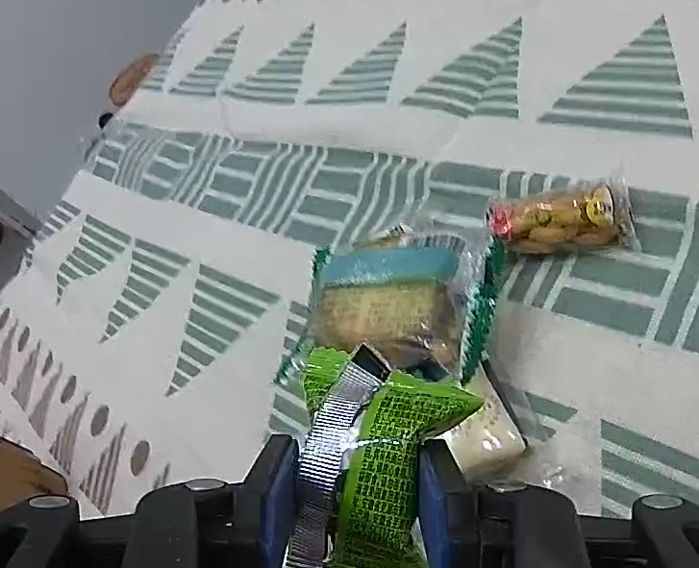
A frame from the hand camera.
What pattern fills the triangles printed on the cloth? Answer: The triangles are filled with stripes.
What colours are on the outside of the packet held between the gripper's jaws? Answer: Bright green and silver
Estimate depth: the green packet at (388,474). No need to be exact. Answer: Estimated at 5 inches.
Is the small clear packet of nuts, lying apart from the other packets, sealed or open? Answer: Sealed
